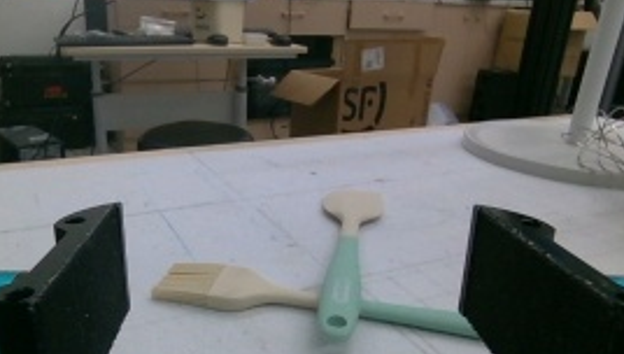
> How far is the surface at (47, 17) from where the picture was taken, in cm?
263.9 cm
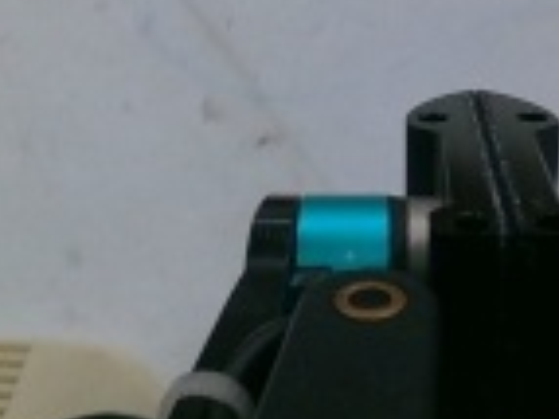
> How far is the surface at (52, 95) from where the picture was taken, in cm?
17.8 cm
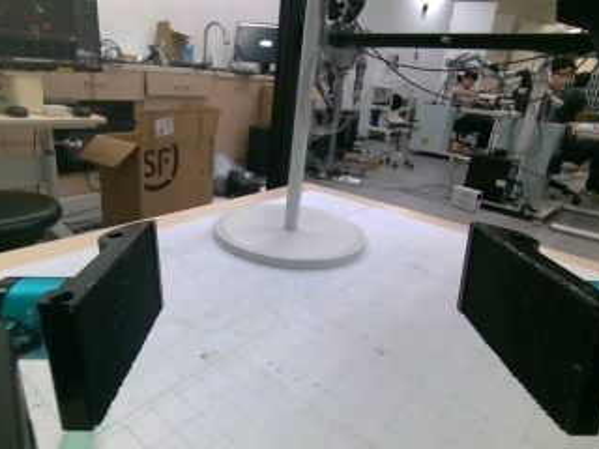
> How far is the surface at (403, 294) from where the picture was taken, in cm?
44.6 cm
